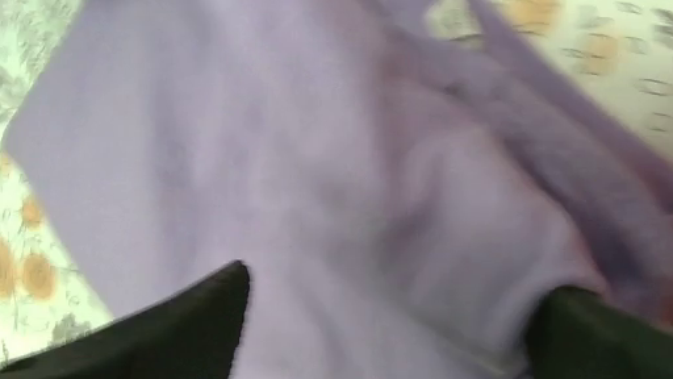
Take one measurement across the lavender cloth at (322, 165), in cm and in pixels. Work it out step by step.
Real size: about 19.3 cm
Endpoints: (143, 306), (503, 24)
Size in pixels = sqrt((503 - 143)^2 + (306 - 24)^2) = 457 px
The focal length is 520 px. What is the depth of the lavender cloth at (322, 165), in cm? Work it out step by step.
Depth = focal length * real size / size in pixels = 520 * 19.3 / 457 = 22.0 cm
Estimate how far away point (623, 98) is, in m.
0.168
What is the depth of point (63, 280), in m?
0.296
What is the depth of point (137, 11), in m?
0.231
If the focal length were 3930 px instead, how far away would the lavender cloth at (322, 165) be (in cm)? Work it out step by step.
Depth = focal length * real size / size in pixels = 3930 * 19.3 / 457 = 166.0 cm
